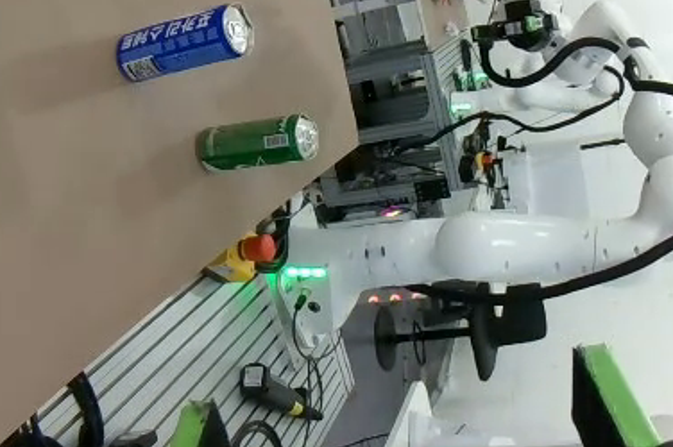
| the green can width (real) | 51 mm |
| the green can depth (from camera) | 678 mm |
